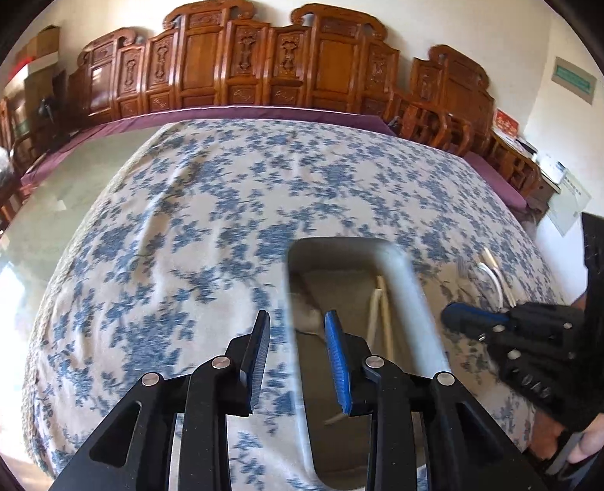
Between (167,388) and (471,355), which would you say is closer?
(167,388)

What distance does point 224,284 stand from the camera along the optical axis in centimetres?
23.8

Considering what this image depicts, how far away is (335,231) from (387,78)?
4.081 ft

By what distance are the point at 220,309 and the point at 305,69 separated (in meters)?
1.259

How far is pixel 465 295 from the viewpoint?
268mm

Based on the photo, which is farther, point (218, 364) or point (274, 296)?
point (274, 296)

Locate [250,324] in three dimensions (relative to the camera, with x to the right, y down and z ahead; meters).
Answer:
(-0.048, 0.074, 0.211)

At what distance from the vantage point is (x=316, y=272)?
10.13 inches

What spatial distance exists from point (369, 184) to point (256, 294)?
293mm

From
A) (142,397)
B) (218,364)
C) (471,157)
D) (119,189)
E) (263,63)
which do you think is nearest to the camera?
(142,397)

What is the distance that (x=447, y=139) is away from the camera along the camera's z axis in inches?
28.37

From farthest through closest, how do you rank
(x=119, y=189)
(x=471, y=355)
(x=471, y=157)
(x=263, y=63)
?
(x=471, y=157)
(x=263, y=63)
(x=119, y=189)
(x=471, y=355)

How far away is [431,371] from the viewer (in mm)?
163

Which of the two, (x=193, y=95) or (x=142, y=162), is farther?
(x=193, y=95)

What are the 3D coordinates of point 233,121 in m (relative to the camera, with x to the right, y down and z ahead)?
(-0.183, -0.338, 0.563)

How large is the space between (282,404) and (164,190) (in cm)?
33.8

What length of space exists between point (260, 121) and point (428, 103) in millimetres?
706

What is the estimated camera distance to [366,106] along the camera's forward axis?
1126 mm

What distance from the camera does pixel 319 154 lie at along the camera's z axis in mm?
467

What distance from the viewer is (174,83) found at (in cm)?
94.4

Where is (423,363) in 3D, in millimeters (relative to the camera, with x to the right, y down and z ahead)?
(112, 106, 177)

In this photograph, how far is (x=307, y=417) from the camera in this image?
0.159m

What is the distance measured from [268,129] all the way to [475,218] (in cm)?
51.8
